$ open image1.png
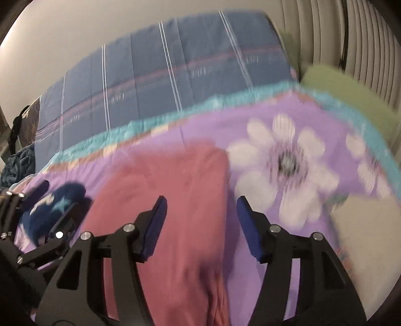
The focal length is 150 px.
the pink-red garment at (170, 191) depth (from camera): 24.0 cm.
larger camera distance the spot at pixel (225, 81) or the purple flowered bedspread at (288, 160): The spot at pixel (225, 81).
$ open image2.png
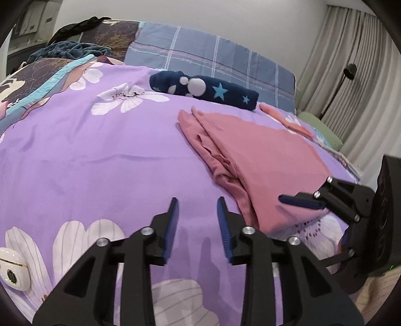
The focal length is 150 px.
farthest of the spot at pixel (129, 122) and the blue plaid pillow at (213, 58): The blue plaid pillow at (213, 58).
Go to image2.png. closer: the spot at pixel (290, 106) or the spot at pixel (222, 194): The spot at pixel (222, 194).
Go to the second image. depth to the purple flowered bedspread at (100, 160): 16.8 cm.
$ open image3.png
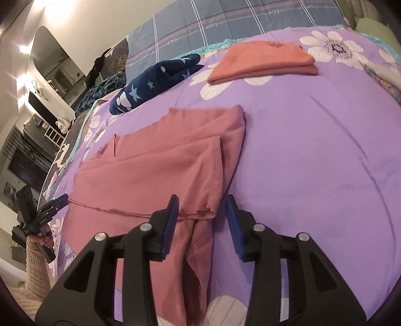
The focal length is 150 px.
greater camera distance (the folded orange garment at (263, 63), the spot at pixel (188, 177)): The folded orange garment at (263, 63).
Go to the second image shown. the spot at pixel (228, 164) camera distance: 20.3 cm.
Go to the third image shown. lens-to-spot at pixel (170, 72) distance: 35.2 cm.
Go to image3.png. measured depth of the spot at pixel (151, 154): 20.1 cm.
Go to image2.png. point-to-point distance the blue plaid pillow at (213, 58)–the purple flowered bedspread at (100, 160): 106.2 cm.
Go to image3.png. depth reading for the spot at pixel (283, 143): 12.8 cm.
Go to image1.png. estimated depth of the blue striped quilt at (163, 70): 56.2 cm.
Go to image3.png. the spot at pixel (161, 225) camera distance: 8.0 cm.
